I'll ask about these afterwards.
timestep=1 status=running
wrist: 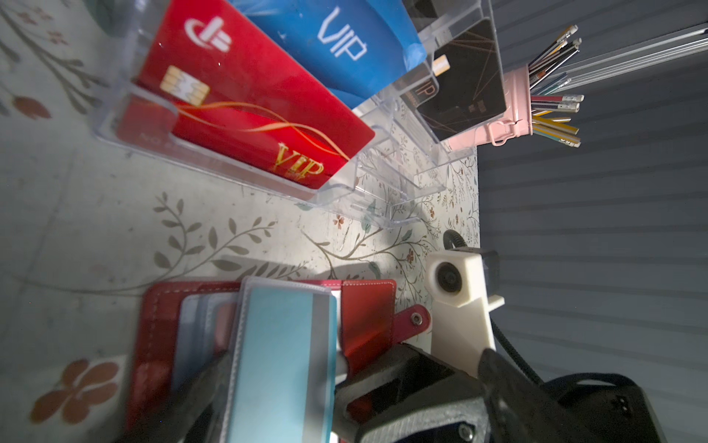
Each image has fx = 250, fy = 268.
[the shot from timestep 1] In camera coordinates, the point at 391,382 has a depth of 0.17 metres.
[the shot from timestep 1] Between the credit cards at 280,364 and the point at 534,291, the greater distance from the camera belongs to the point at 534,291.
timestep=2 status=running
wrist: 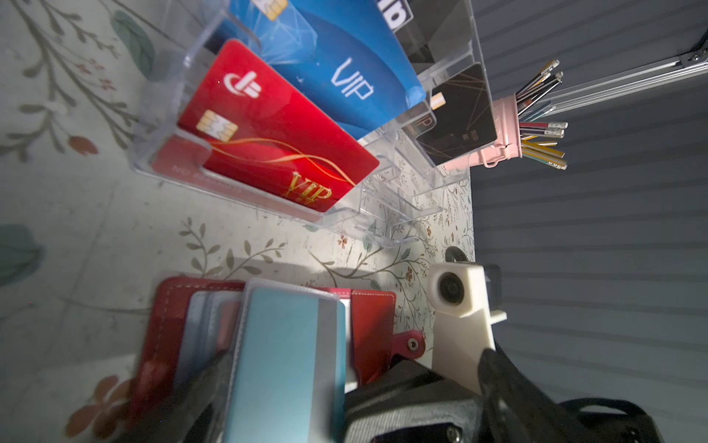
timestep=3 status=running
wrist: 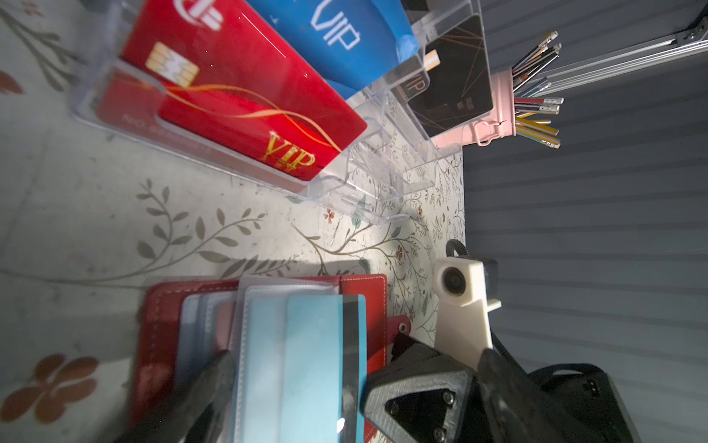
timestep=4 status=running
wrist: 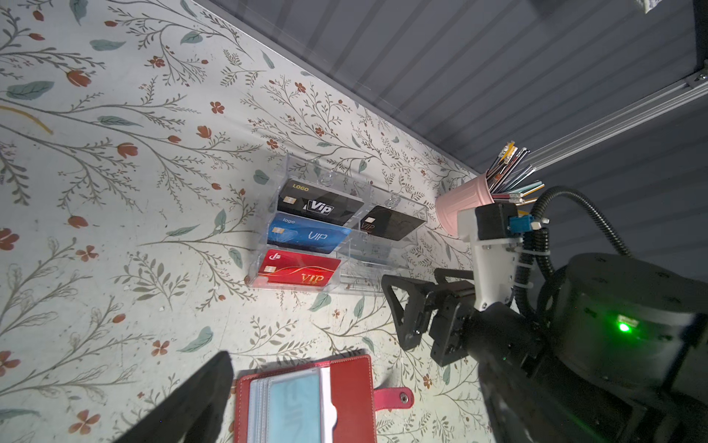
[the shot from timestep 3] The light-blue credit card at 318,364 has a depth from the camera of 0.12 metres.
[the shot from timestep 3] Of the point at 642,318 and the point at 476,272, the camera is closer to the point at 476,272.
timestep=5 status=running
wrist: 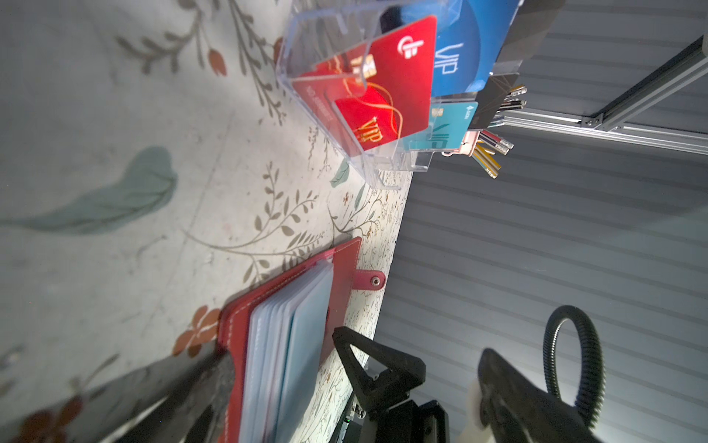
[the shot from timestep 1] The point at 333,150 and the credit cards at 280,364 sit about 0.09 metres from each other.
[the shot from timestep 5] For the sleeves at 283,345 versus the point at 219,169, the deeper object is the sleeves at 283,345.
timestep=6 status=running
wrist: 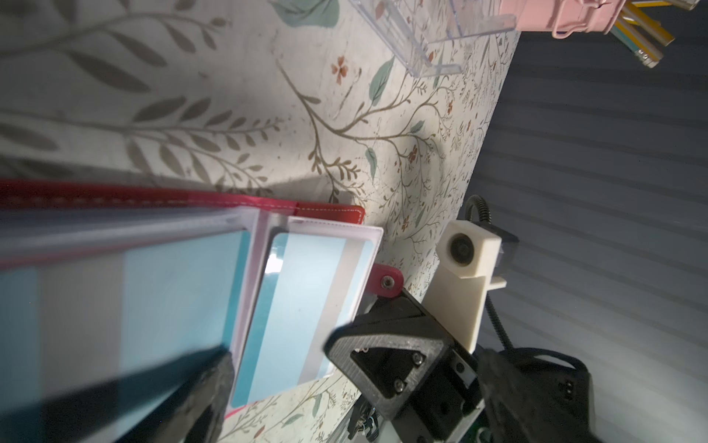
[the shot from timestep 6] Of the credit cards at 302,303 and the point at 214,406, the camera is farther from the credit cards at 302,303.
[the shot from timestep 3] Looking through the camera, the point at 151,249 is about 0.09 metres away.
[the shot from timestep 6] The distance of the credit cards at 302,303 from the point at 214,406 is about 0.05 metres.
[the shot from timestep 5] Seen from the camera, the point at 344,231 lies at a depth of 0.21 metres.
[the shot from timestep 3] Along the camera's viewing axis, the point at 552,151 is 0.60 metres out.
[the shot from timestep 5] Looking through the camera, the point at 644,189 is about 0.63 metres away.
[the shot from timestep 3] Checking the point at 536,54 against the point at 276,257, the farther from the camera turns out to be the point at 536,54.
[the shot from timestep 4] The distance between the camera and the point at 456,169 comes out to 0.66 metres.
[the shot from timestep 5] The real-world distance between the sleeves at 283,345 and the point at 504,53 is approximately 0.19 metres.
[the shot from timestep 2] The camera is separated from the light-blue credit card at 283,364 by 0.11 metres.
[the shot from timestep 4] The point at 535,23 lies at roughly 0.41 metres from the camera.
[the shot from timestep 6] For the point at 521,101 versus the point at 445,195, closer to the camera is the point at 445,195.
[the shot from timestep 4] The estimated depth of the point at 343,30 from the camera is 0.42 metres.
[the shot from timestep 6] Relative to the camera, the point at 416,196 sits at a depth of 0.28 metres.
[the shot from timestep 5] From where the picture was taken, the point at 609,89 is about 0.55 metres away.
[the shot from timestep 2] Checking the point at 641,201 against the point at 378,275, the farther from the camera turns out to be the point at 641,201.
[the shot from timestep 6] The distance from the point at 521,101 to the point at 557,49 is 0.11 metres.
